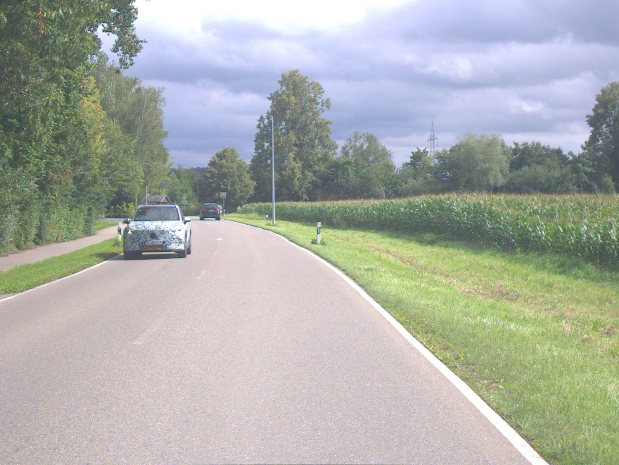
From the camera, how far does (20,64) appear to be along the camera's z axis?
1315 inches

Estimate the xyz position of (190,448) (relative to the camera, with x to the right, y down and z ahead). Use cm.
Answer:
(-75, 135, 838)

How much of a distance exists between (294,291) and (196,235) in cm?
1708

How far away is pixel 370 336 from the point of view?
1579 cm

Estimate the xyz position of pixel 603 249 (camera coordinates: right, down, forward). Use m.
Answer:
(7.77, 0.44, 35.10)

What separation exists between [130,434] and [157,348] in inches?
211

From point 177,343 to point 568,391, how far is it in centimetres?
526

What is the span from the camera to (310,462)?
8.01 meters

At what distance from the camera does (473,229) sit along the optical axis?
56.3 m

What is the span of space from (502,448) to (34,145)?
3684 centimetres

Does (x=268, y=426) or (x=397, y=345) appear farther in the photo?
(x=397, y=345)

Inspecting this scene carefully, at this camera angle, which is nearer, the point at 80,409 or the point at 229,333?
the point at 80,409

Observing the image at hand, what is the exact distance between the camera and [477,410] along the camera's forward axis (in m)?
9.99

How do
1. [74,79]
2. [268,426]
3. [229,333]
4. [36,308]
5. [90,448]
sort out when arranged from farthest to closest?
[74,79] → [36,308] → [229,333] → [268,426] → [90,448]

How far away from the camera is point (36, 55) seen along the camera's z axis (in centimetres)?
3405

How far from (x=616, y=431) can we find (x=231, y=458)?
279 cm

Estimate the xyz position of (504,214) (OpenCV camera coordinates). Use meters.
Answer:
(7.14, -0.64, 48.59)

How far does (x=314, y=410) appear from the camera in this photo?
32.6ft

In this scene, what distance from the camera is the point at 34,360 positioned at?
13.2 meters

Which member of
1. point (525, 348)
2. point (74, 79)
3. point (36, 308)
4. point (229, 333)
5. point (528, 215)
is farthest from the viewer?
point (528, 215)

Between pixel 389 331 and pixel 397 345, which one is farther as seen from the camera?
pixel 389 331

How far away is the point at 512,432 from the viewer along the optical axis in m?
9.07

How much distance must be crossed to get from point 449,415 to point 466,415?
13 cm
